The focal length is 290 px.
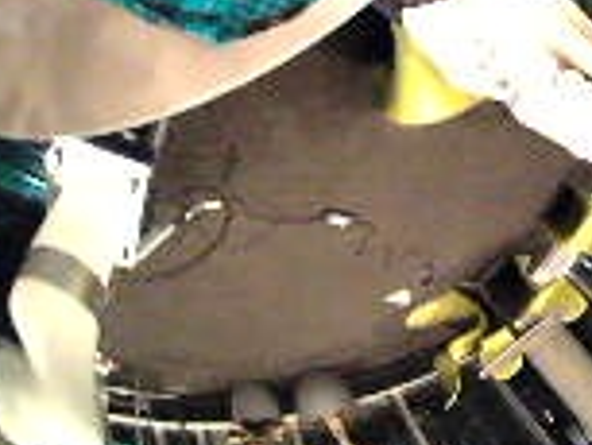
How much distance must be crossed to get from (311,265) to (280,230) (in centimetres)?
33.2

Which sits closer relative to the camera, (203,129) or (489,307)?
(203,129)

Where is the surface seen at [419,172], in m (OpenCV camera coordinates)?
(0.606, -0.223, 1.348)

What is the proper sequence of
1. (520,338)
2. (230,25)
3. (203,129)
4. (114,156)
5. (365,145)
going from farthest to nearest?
(520,338) → (365,145) → (203,129) → (114,156) → (230,25)

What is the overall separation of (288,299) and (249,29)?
1773 mm

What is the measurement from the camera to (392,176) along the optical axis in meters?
1.330

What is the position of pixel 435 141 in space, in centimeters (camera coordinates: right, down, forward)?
(65.5, -35.6, 123.7)

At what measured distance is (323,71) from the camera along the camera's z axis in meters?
0.937

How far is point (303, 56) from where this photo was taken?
88.9 cm

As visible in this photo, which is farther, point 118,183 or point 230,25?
point 118,183

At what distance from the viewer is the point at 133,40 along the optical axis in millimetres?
198

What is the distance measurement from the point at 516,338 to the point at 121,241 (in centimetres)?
271.4

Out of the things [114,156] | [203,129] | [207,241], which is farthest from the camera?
[207,241]

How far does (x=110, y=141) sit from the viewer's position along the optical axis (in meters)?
0.322

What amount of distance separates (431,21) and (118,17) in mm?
451

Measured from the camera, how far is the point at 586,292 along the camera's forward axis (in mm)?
2378

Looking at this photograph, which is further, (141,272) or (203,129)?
(141,272)

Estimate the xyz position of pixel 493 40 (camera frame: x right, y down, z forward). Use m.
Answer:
(0.317, -0.276, 0.331)

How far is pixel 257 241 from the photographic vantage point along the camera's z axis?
4.823 feet

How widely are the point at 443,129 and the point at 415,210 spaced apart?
0.501 meters

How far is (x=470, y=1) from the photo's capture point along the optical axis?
300 mm

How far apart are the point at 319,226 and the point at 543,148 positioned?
5.196ft

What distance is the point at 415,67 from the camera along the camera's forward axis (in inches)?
21.70
